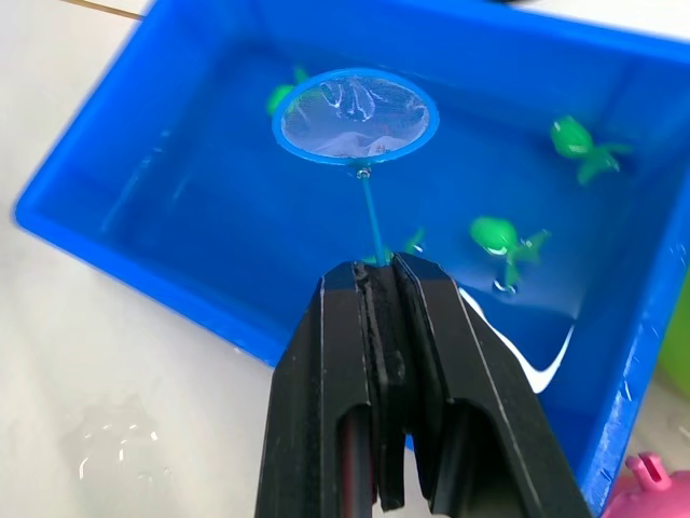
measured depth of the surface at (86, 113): 22.4cm
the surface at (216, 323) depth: 17.3cm
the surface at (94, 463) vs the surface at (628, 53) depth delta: 6.0cm
